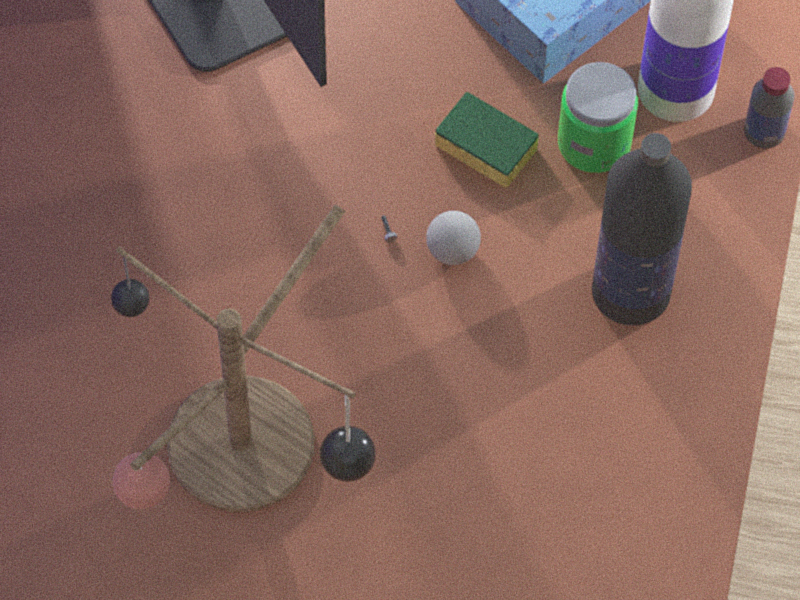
What is the distance between the jar seen at (597, 117) and the sponge seen at (486, 139), measured point to point? Give it in m.
0.14

More than 7 meters between the camera and the bottle seen at (769, 109)? Yes or no?
no

Give the 3D distance separating the bottle seen at (769, 109) and the ball seen at (453, 238). Give it in m.
0.38

camera to the sponge seen at (486, 139) distance pls
Give it in m.
3.17

How far does the ball seen at (453, 238) lie from the point of view of this shot? Give it in m.
3.09

What distance separates the jar seen at (597, 117) from the camera? Give it in m.
3.09

